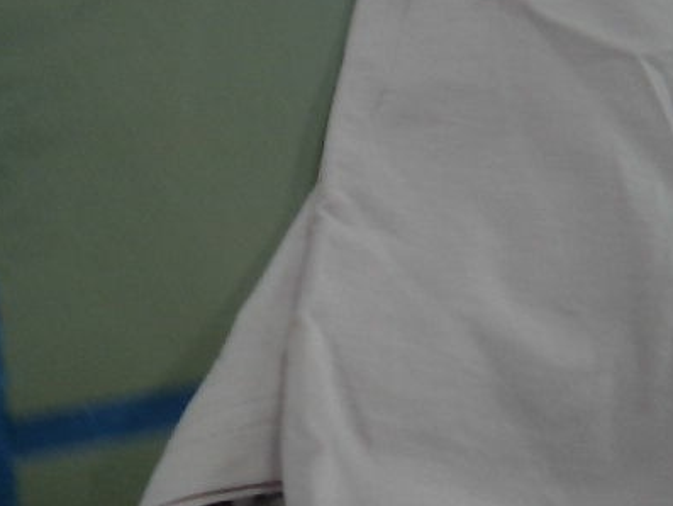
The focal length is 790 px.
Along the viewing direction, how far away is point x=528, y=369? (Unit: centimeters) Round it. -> 21 centimeters
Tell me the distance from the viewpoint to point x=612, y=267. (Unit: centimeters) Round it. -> 22 centimeters
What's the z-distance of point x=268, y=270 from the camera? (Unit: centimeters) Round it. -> 21 centimeters
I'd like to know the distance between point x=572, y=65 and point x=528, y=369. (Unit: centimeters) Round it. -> 9 centimeters
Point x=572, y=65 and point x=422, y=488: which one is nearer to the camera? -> point x=422, y=488
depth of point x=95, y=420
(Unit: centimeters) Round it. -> 20 centimeters
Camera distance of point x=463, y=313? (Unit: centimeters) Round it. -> 21 centimeters
